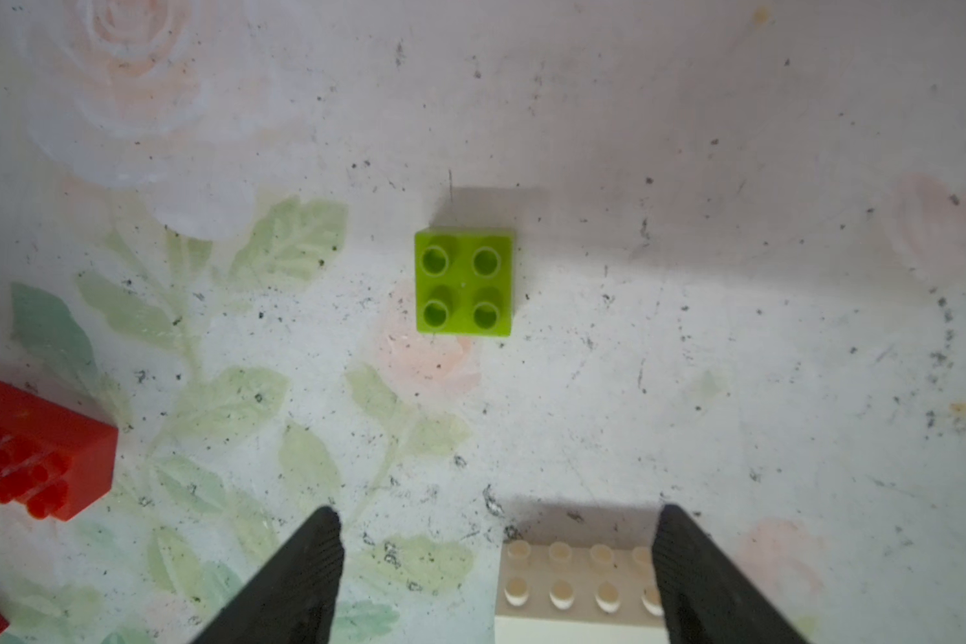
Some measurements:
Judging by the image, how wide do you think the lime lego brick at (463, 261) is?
Roughly 0.031 metres.
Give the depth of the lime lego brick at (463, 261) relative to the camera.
Roughly 0.138 metres.
